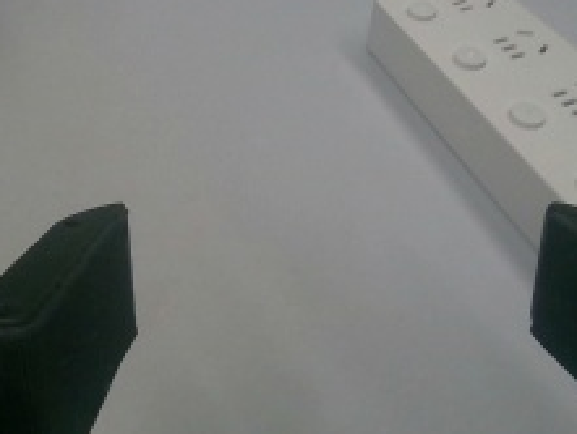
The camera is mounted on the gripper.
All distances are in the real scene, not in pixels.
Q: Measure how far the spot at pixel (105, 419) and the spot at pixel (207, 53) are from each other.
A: 201 millimetres.
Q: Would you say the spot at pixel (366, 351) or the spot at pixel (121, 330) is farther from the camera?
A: The spot at pixel (366, 351).
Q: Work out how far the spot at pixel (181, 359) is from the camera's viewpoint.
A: 201 millimetres.
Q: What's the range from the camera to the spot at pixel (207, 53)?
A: 311 millimetres.
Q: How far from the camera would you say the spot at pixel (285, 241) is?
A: 234 millimetres.
